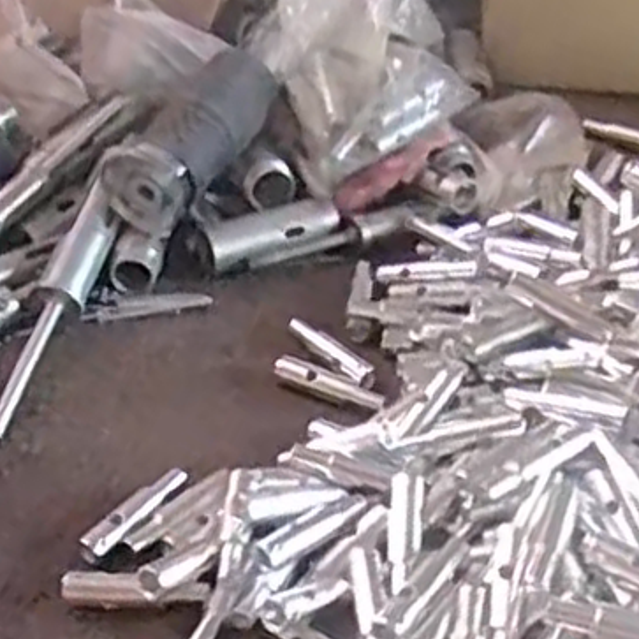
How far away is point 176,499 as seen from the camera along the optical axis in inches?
16.78

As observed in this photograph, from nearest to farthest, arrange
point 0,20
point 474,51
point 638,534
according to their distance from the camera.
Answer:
point 638,534
point 0,20
point 474,51

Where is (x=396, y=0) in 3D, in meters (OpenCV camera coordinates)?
(0.042, -0.173, 0.623)

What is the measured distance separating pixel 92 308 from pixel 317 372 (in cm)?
11.7

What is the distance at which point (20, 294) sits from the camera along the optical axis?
52.1cm

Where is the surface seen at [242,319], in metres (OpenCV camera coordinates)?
(-0.037, 0.000, 0.531)

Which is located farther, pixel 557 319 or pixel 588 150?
pixel 588 150

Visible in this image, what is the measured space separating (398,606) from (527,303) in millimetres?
171

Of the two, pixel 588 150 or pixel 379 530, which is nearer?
pixel 379 530

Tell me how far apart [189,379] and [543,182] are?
0.228 m

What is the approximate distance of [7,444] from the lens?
17.86 inches

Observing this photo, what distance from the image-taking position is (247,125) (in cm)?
57.9

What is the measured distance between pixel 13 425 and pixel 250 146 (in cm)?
20.1

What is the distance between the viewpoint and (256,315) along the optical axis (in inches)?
20.92

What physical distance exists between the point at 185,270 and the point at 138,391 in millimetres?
98

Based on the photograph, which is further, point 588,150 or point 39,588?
point 588,150

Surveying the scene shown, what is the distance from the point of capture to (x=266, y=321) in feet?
1.726

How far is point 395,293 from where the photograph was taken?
52.5 cm

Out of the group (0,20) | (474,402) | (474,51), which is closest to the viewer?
(474,402)

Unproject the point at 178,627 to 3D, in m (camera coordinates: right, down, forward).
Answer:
(-0.049, 0.107, 0.385)

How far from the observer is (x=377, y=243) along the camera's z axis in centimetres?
56.7

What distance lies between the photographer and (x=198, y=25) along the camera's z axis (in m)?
0.648
